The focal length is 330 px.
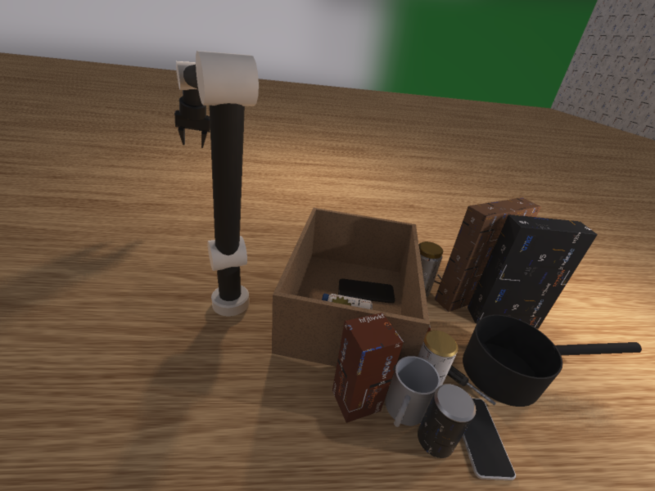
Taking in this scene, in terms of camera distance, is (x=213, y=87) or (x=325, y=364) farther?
(x=325, y=364)

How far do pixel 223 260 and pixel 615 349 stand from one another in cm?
84.4

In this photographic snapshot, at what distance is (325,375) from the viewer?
696 mm

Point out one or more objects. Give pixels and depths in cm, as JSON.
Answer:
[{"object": "box", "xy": [365, 365], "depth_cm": 53.1}, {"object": "phone", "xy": [486, 447], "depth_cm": 59.4}, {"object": "screwdriver", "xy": [464, 381], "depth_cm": 69.6}]

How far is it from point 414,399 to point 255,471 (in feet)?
0.946

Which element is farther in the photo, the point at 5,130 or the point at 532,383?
the point at 5,130

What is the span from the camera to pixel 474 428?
2.040 feet

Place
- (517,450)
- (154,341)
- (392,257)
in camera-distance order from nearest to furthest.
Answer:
(517,450) < (154,341) < (392,257)

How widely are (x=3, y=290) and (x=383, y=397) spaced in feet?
3.032

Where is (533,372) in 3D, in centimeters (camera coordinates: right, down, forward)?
(46.7, 28.8, 75.1)

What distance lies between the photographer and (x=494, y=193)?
170.4cm

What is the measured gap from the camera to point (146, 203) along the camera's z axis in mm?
1244

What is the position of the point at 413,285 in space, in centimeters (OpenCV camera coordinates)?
(20.1, 9.2, 77.1)

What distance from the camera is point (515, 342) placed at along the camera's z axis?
78.4 centimetres

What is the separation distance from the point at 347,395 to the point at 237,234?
38.3cm

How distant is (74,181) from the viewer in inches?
52.68

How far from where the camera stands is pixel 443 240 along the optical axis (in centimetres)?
123.6

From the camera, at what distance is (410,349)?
2.146 feet
